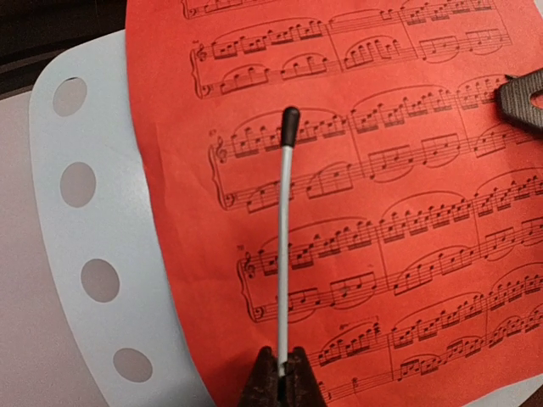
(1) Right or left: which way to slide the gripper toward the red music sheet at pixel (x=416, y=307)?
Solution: right
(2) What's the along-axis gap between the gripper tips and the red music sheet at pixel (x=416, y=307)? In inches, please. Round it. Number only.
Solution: 1
